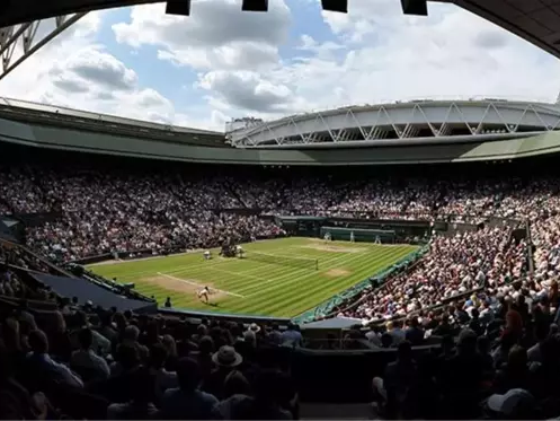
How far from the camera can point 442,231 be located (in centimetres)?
4914

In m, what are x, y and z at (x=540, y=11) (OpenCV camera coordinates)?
(5.33, -4.06, 11.13)

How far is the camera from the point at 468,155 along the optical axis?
182 feet

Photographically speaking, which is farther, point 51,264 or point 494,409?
point 51,264

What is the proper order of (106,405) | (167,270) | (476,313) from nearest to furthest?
1. (106,405)
2. (476,313)
3. (167,270)

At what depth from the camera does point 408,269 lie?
106 ft

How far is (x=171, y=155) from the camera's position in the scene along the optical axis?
193ft

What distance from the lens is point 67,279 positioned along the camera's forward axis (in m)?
19.9

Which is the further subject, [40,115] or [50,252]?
[40,115]

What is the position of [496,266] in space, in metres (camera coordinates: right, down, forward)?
(10.21, 2.66, 25.71)

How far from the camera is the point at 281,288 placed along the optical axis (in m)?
32.3

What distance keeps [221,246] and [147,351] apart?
42.5 m

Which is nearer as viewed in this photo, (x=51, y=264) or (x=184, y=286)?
(x=51, y=264)

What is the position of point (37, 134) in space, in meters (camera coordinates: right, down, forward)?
(-20.23, -6.31, 46.74)

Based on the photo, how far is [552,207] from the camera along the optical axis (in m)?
40.0

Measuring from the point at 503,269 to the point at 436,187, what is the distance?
37.6 meters

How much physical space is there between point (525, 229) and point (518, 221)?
4.06 meters

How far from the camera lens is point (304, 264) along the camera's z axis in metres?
40.2

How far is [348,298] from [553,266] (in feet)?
32.2

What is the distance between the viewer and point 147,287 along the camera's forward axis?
32206 mm

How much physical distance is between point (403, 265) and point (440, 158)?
1104 inches

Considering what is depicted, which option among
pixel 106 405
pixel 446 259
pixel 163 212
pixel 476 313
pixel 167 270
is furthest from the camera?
pixel 163 212

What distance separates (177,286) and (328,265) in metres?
12.0
